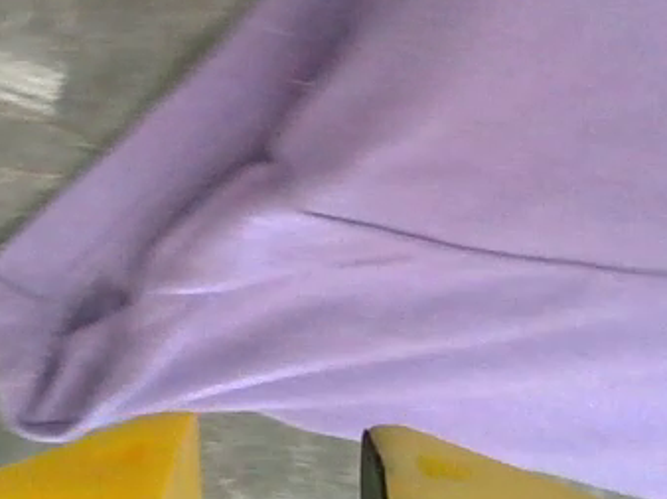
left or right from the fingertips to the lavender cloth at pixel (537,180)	Right.
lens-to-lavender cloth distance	17.3 cm.
